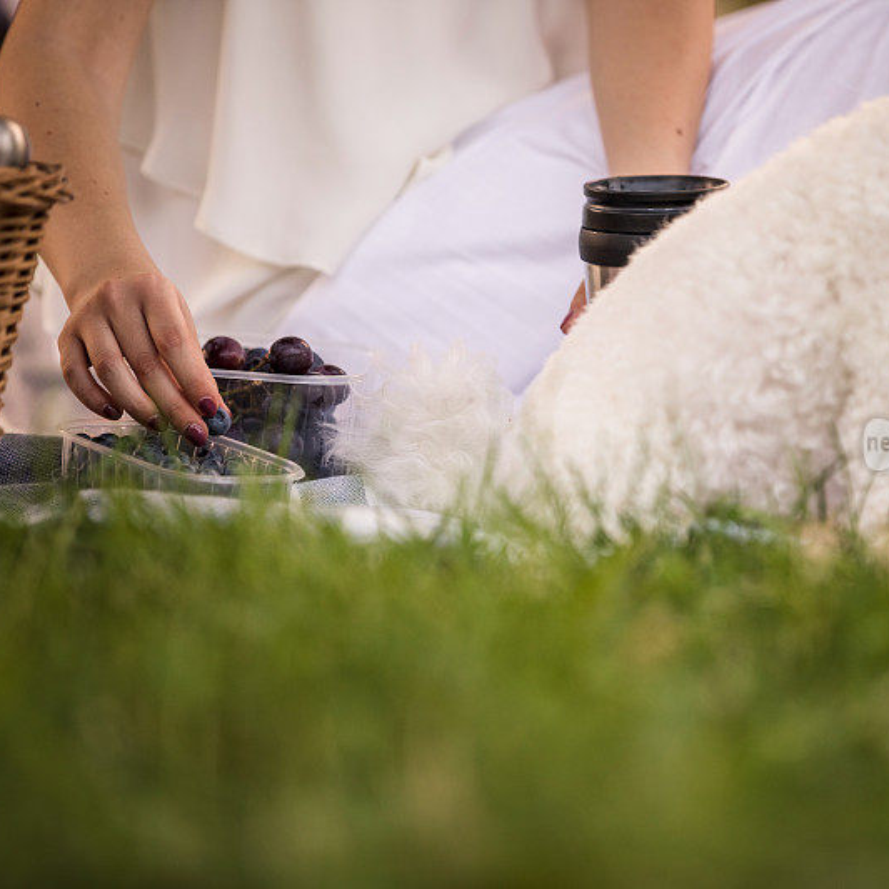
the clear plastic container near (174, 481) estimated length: 14.9 centimetres
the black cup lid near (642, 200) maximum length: 9.1 centimetres
